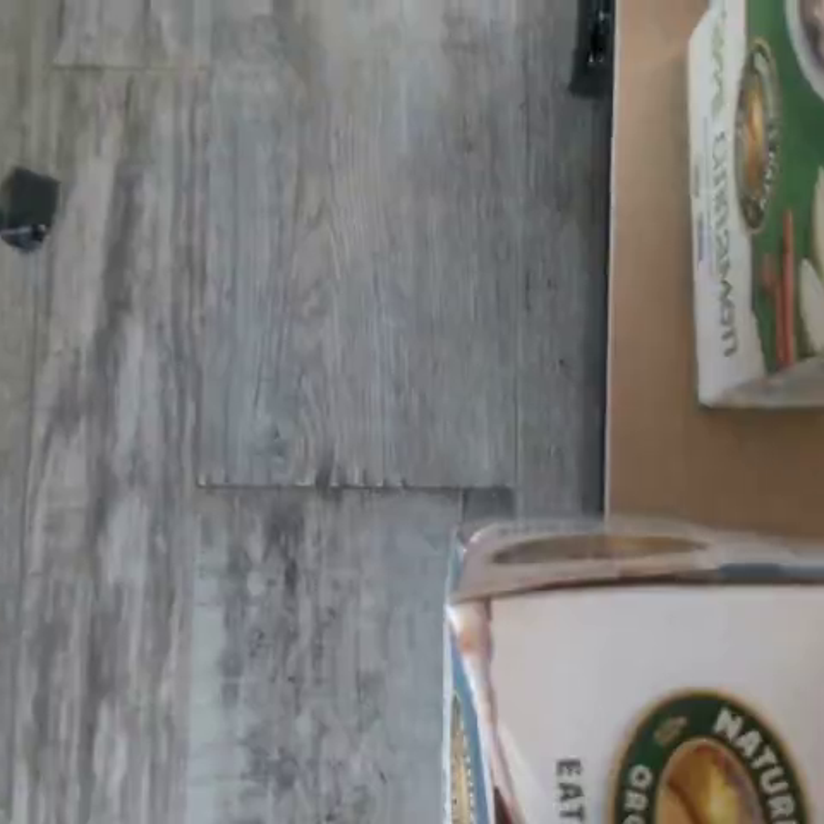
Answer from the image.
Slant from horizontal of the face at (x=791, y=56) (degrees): 88
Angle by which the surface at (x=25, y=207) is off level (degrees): 2
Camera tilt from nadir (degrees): 7
